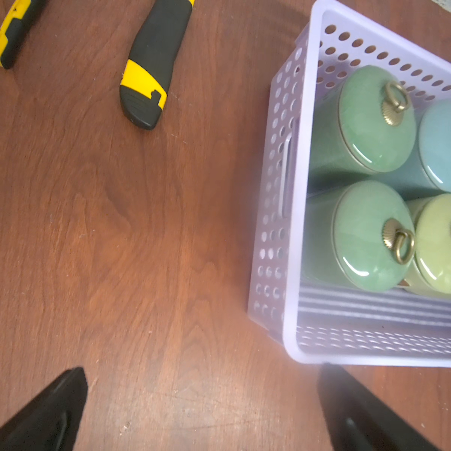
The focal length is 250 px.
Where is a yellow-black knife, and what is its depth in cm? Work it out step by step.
Position in the image: (153, 67)
Edge pixels: (129, 53), (173, 66)
Size in pixels = sqrt((173 - 129)^2 + (66 - 53)^2) = 46 px
Physical size ≈ 3.7 cm
Distance from the camera = focal length * physical size / size in pixels = 250 * 3.7 / 46 = 20.1 cm
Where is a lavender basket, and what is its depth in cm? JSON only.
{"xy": [291, 195], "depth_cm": 18.0}
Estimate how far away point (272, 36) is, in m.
0.276
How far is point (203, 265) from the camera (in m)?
0.236
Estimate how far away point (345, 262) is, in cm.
18.0
